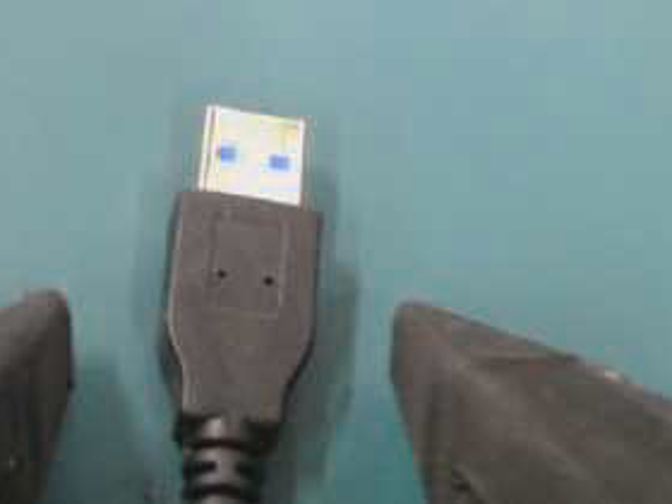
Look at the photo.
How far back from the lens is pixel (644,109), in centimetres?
around 17.4 centimetres

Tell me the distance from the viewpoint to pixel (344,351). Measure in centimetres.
around 15.5 centimetres

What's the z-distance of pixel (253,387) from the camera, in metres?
around 0.138 metres

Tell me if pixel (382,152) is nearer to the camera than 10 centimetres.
no

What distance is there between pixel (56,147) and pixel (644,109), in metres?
around 0.064 metres

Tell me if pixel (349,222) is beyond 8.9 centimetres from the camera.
yes

